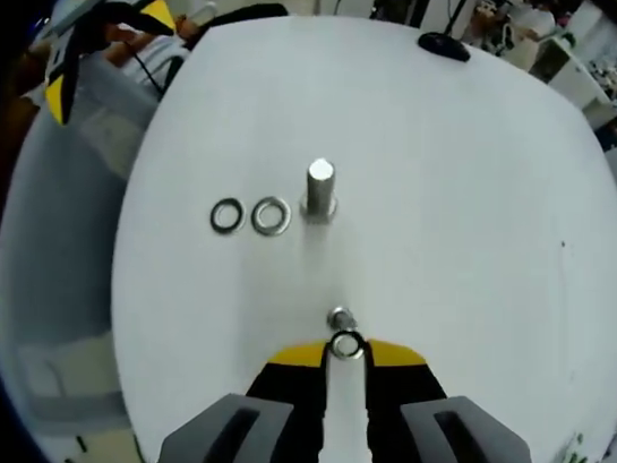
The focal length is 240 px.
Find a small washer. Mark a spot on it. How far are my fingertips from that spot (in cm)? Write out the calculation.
Where the fingertips would meet: at (346, 346), depth ≈ 12.5 cm
Small washer: at (271, 200), depth ≈ 20.8 cm
Ahead = object depth - fingertip depth = 20.8 - 12.5 = 8.3 cm
Right of the fingertips ≈ -6.5 cm
Down from the fingertips ≈ -9.4 cm
Straight-line distance = √(ahead² + right² + down²) = √(8.3² + (-6.5)² + (-9.4)²) = 14.1 cm
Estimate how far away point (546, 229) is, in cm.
24.3
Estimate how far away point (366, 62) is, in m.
0.280
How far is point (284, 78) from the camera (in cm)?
25.5
